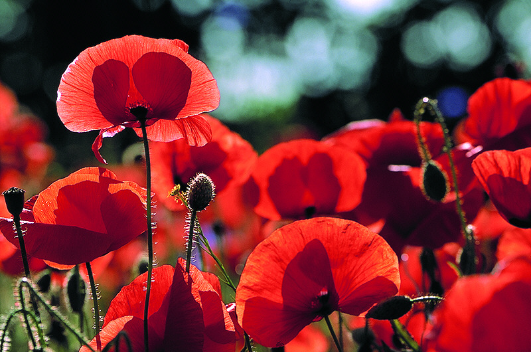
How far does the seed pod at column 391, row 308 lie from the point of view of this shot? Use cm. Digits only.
33.0
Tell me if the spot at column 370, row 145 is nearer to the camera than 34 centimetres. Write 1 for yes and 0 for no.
0
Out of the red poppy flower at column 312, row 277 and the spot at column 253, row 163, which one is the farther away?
spot at column 253, row 163
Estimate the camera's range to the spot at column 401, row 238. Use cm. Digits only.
47.2
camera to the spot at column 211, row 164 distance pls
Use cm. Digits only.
47.3
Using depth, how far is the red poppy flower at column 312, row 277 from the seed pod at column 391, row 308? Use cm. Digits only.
3.9
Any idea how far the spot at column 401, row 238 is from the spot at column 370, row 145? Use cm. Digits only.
6.7
